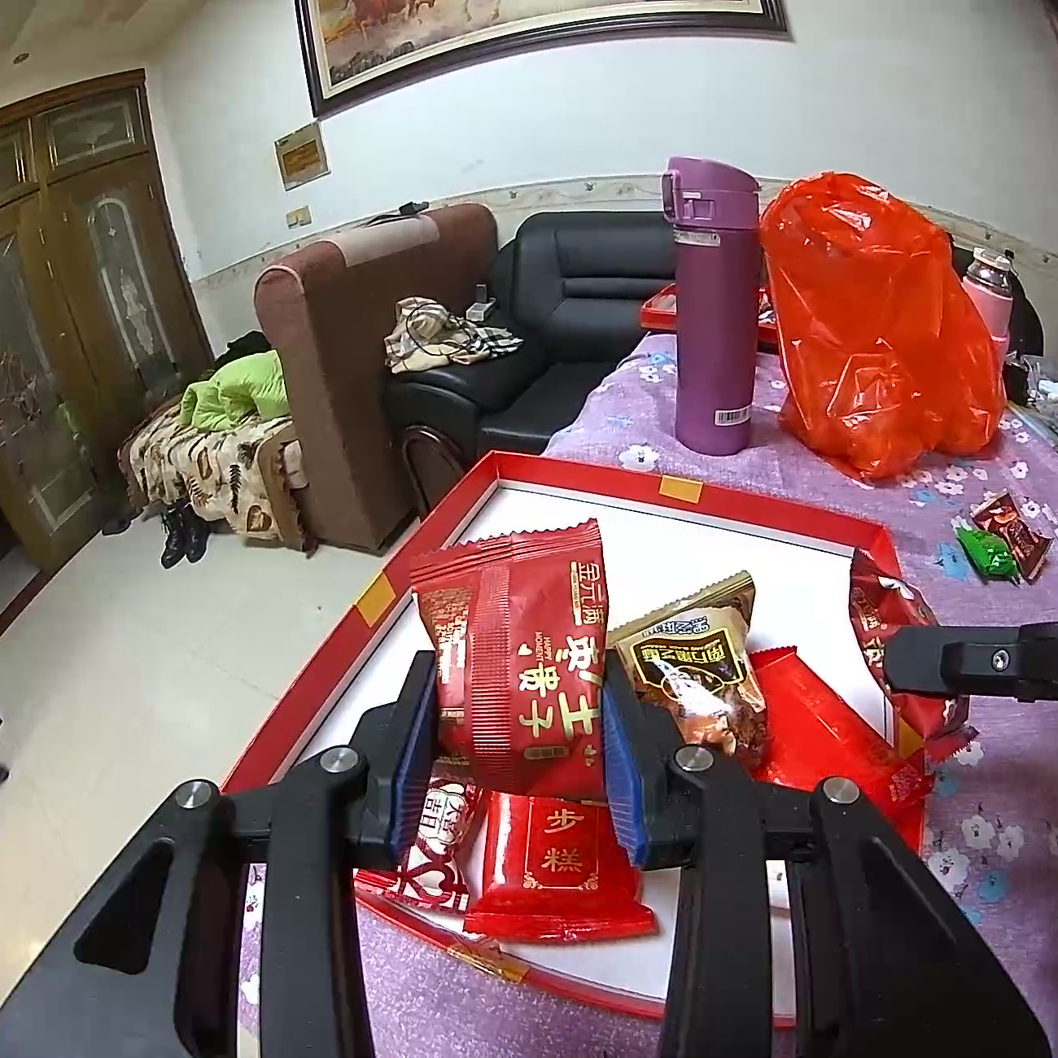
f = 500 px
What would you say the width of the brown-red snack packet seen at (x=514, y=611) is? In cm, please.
roughly 3.6 cm
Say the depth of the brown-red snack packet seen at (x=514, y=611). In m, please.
It's 0.115 m away.
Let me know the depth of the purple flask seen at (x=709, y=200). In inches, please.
I'd estimate 9.9 in.
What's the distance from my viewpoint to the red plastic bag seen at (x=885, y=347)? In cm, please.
Approximately 28.7 cm.
